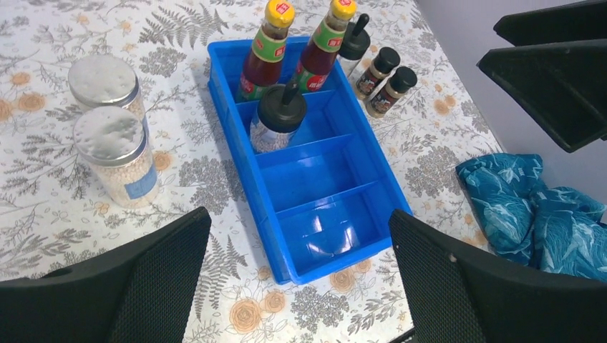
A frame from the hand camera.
**From the jaws, how far left or right is the silver-lidded jar at (110, 135)?**
17.2 centimeters to the left.

**Is the blue tray at (342, 217) on the gripper's right or left side?**
Right.

**gripper has to go right for the black cap at (281, 107)? Answer yes or no.**
No.

**find the forward offset of the black cap at (281, 107) from the fingertips along the gripper's pointing direction**
Around 23.0 centimeters.

